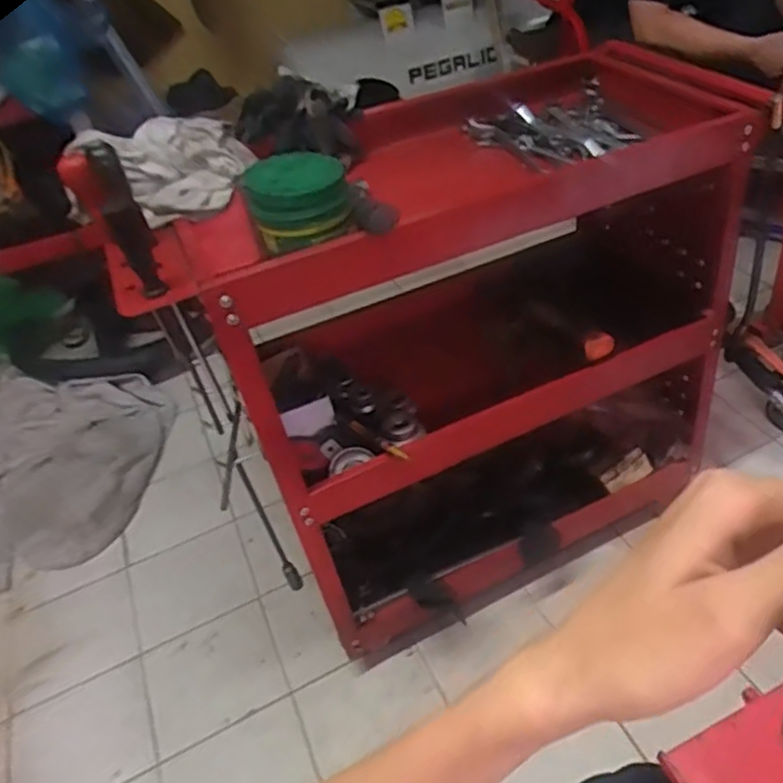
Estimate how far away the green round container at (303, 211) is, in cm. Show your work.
Opposite edges: (249, 215), (349, 182)
Actual size ≈ 10.8 cm
Size in pixels = √((349 - 249)² + (215 - 182)²) = 105 px
Focal length ≈ 690 px
Distance from the camera = focal length × actual size / size in pixels = 690 × 10.8 / 105 = 71.0 cm
